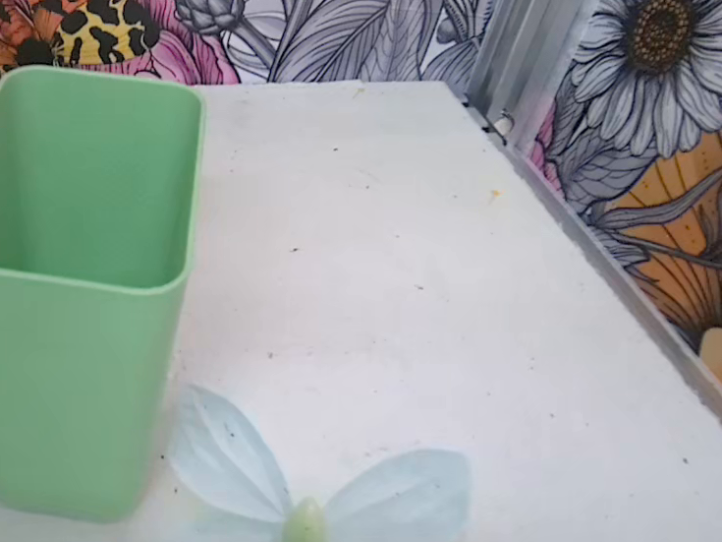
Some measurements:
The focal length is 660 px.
Query: Which one's nearer, the surface at column 52, row 93 or the surface at column 488, row 361?
Result: The surface at column 52, row 93.
Query: Estimate how far from the lens the surface at column 638, row 500 is. Give it in cm.
Result: 27.8 centimeters.
Query: Let me know the depth of the surface at column 254, row 7. Give it in cm.
Result: 43.6 centimeters.
Query: nearer the camera? the surface at column 81, row 462 or the surface at column 286, row 392
Result: The surface at column 81, row 462.
Query: How far do you reckon the surface at column 254, row 7 is from the surface at column 488, row 361 in cm?
Result: 26.0 centimeters.
Query: How far into the scene is the surface at column 396, row 443, counting from the camera in cm?
Result: 26.3 centimeters.
Query: Distance from the surface at column 286, row 392 to the surface at column 52, row 93 in cm?
Result: 13.9 centimeters.
